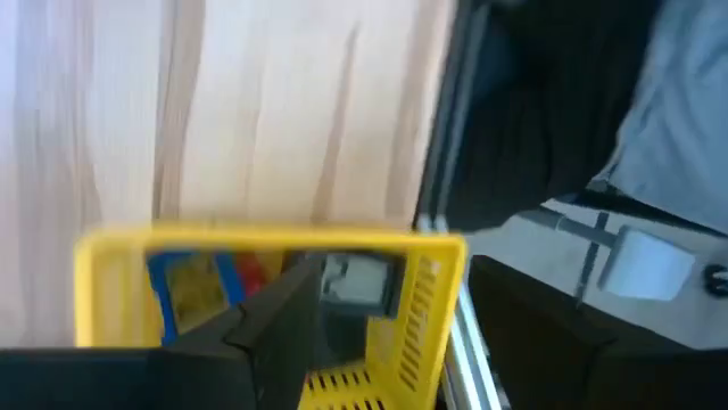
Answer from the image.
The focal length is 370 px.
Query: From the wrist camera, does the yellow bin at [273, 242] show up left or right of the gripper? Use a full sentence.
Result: For alignment with the yellow bin at [273, 242], the direction of travel is left.
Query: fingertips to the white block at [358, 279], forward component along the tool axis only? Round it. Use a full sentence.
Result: Along the tool axis, the white block at [358, 279] sits beyond the tool tip by 7 cm.
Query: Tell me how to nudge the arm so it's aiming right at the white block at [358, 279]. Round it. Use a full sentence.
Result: The in-plane displacement between the gripper axis and the white block at [358, 279] amounts to 1 cm to the left and 5 cm down.
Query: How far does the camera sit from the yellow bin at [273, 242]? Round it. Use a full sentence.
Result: The z-distance from the camera to the yellow bin at [273, 242] is 15 cm.
